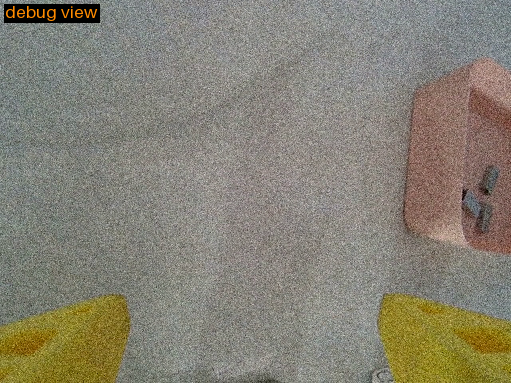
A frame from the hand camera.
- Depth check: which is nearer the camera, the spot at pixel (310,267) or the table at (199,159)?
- The table at (199,159).
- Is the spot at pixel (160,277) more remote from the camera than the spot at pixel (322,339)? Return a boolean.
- False
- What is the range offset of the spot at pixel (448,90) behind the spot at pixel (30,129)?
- About 3.6 in.
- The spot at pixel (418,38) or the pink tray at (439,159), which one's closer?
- The pink tray at (439,159).
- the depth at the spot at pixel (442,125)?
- About 8.4 in.
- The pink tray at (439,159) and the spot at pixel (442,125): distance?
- About 0.9 in.
